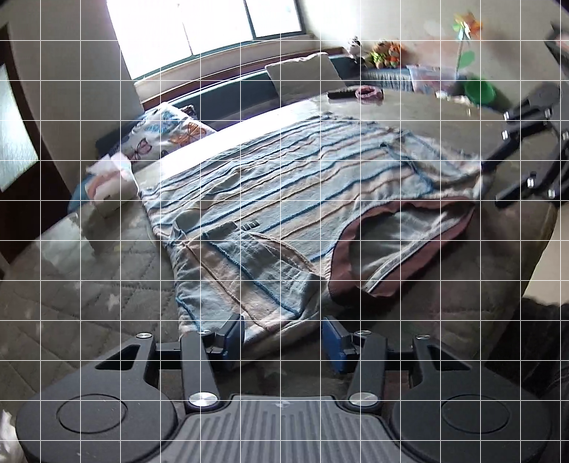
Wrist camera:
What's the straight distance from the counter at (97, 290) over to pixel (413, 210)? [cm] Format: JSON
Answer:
{"result_cm": 36.1}
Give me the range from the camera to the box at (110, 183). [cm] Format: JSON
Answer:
{"result_cm": 42.2}
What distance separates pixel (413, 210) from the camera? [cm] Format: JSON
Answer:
{"result_cm": 25.0}
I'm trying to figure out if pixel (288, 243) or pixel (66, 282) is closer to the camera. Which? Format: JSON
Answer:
{"result": "pixel (288, 243)"}
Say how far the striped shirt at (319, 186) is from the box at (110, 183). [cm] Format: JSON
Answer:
{"result_cm": 37.0}
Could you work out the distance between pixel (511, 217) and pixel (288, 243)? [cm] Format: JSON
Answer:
{"result_cm": 24.0}
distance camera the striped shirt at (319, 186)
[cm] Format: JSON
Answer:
{"result_cm": 32.2}
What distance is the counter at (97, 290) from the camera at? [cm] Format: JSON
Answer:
{"result_cm": 26.7}
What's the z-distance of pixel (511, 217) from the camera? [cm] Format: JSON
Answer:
{"result_cm": 21.7}
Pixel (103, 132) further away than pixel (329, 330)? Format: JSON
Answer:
{"result": true}
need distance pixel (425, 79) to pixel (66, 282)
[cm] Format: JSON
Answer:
{"result_cm": 228.0}
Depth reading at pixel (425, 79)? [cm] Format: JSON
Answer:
{"result_cm": 164.3}
